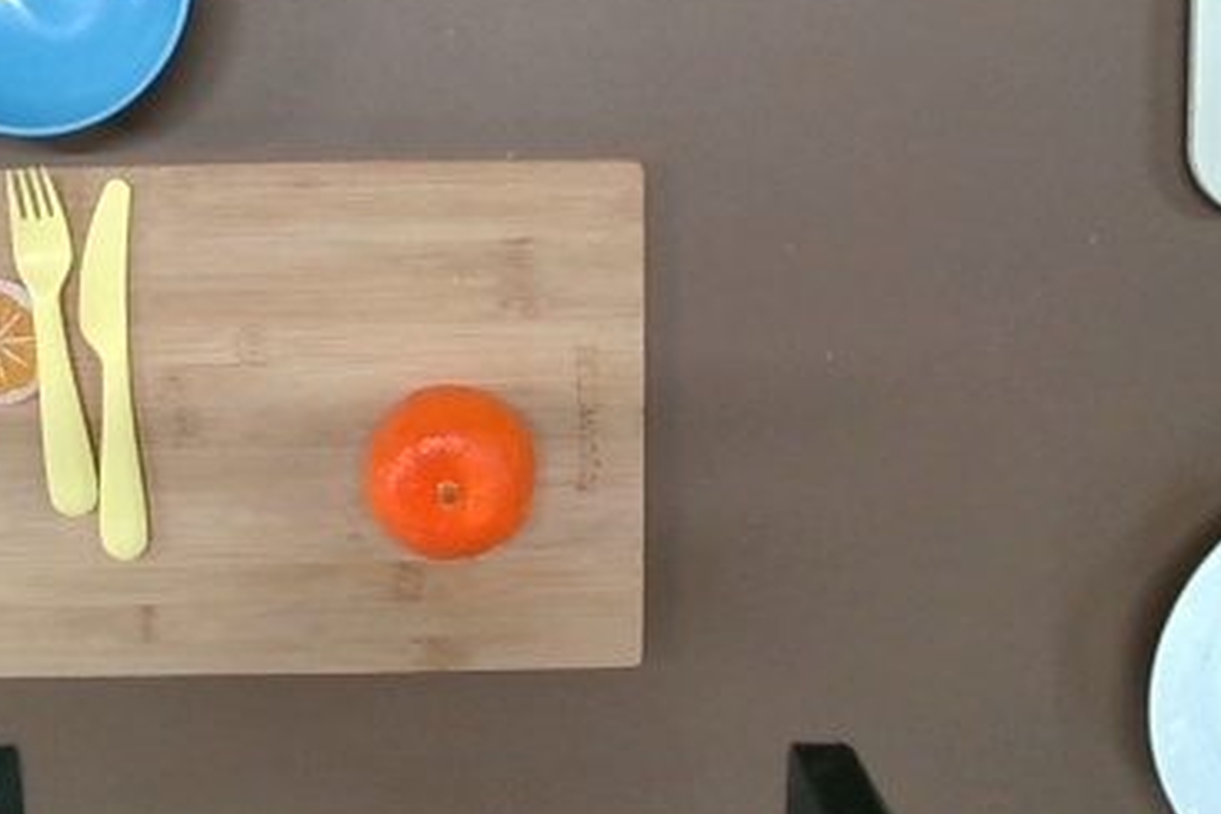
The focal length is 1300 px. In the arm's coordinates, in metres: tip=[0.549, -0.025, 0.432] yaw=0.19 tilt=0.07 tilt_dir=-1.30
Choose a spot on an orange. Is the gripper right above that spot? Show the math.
Orange: at (455, 455)
Spot straight below the gripper: (463, 278)
Gap right in the picture ~ -0.004 m
Gap up in the picture ~ -0.064 m
Picture right, in the arm's axes = (cos(yaw), sin(yaw)) = (cos(0.19), sin(0.19)) = (0.982, 0.189)
Picture up, in the arm's axes = (-sin(yaw), cos(yaw)) = (-0.189, 0.982)
Move = gap right * picture right + gap up * picture up = -0.004 * (0.982, 0.189) + (-0.064) * (-0.189, 0.982) = (0.008, -0.064) m
Goal = tip + move = (0.549, -0.025) + (0.008, -0.064) = (0.557, -0.089) m
Length of the move = sqrt(0.008**2 + (-0.064)**2) = 0.064 m
Lined up (within 0.02 m)? 0.064 >= 0.02, so no
